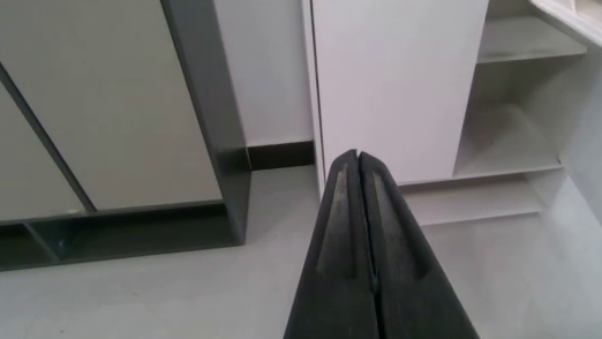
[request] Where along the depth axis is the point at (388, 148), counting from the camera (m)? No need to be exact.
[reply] Roughly 0.62 m.
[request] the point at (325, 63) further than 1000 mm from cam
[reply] no
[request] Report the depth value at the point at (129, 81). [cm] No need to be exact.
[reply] The point at (129, 81) sits about 54 cm away.
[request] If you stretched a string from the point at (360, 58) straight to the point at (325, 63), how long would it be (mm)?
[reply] About 48 mm, straight-line.
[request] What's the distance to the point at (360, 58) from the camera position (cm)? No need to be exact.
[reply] I'd say 53 cm.
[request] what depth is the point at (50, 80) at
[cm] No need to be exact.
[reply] I'd say 53 cm.
